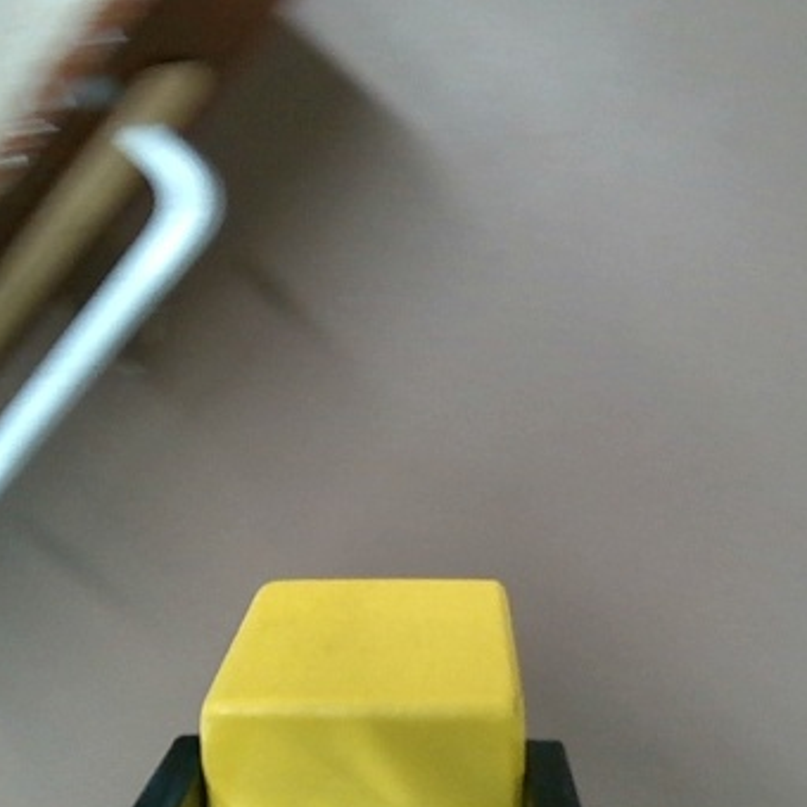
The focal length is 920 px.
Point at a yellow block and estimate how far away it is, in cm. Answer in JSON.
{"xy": [364, 798], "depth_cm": 13.9}
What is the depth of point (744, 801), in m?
0.429
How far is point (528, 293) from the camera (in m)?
0.409
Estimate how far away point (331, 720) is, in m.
0.136
